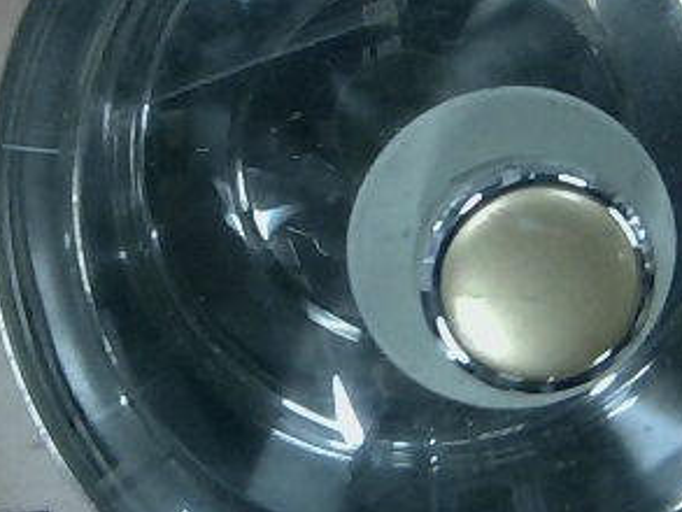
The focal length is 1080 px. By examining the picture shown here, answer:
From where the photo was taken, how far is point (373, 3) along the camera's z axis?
328mm

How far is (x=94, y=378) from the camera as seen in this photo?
0.273 meters

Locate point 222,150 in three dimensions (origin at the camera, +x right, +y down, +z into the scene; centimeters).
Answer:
(-3.7, -3.3, 33.6)

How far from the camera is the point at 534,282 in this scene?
205 mm

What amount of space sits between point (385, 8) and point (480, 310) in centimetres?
15.0

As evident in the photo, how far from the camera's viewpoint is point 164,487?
0.278m

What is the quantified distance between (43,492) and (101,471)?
16.0cm

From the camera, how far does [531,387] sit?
0.695 ft

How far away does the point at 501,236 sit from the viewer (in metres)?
0.204

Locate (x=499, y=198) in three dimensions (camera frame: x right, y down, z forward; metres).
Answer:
(0.030, -0.011, 0.204)

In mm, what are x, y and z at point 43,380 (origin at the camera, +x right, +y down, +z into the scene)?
(-74, 31, 268)

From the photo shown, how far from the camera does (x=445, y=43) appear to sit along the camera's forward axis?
33.6 cm

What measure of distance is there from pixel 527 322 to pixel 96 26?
0.130m

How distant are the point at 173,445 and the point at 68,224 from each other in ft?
0.213

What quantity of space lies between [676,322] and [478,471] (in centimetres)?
7.4

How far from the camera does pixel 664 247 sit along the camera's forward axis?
229mm

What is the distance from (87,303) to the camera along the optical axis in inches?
10.73
